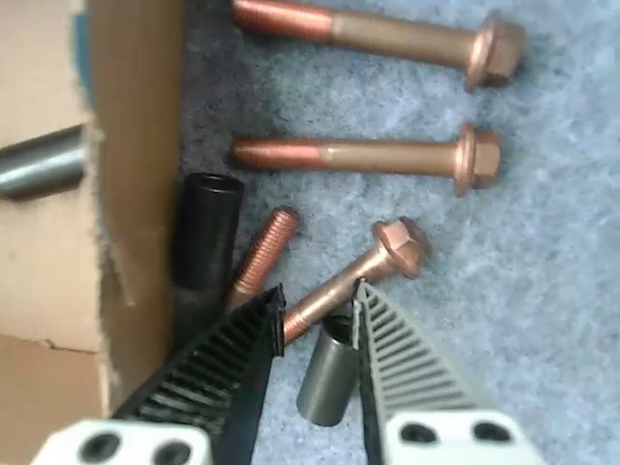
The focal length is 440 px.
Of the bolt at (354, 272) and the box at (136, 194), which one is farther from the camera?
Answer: bolt
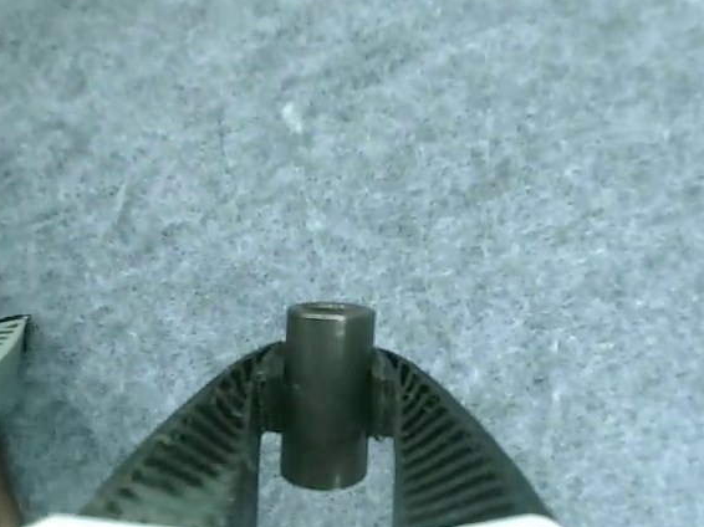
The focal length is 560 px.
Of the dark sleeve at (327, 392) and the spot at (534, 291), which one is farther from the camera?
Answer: spot at (534, 291)
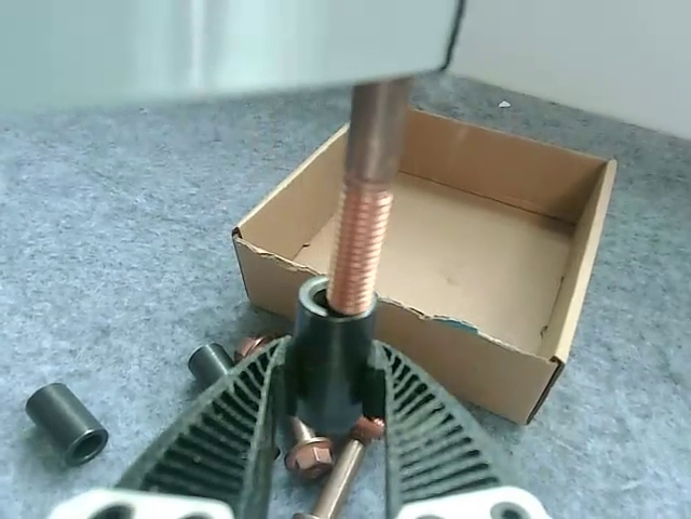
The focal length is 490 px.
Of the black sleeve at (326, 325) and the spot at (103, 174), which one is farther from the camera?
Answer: spot at (103, 174)
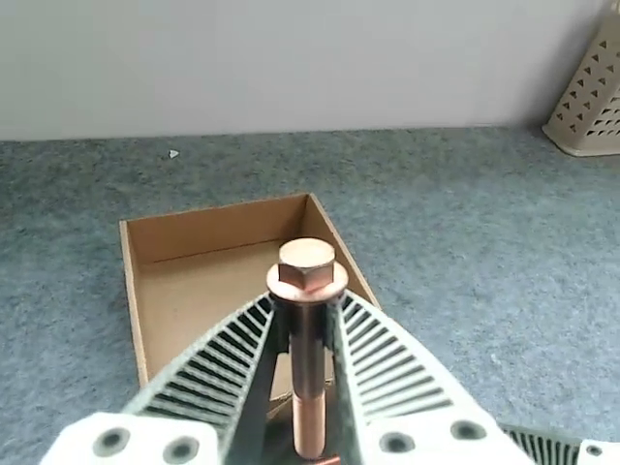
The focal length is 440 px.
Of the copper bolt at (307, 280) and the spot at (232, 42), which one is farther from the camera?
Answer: spot at (232, 42)
